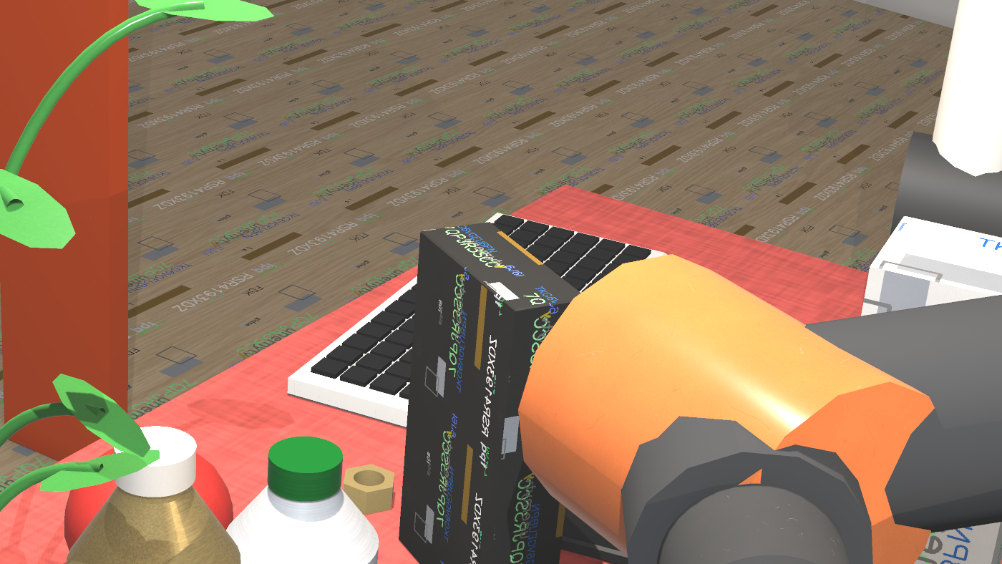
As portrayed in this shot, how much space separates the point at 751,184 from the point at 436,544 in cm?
266.4

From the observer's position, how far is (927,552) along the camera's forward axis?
2.699 feet

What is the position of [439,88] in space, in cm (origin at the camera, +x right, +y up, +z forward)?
(-12.9, 40.3, 386.7)

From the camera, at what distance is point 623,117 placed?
3797mm

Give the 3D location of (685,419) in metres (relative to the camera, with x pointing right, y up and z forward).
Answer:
(0.062, -0.046, 0.629)

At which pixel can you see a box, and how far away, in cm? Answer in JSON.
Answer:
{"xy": [477, 401], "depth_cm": 84.3}

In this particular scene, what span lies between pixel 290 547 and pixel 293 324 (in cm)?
205.8

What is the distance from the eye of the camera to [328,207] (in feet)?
10.563

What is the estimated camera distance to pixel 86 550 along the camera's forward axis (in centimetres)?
68.9

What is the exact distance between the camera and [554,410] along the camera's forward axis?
67.6 cm

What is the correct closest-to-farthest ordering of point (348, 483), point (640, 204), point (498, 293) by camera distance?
point (498, 293) → point (348, 483) → point (640, 204)

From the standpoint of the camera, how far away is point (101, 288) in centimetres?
221.8

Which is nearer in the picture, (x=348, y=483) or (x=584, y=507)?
(x=584, y=507)

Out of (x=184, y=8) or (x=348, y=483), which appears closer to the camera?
(x=184, y=8)

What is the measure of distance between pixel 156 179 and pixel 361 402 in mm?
2294

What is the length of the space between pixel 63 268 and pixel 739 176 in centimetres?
163.3

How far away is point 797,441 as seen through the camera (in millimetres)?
607

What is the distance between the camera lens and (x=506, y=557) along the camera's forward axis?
856 millimetres
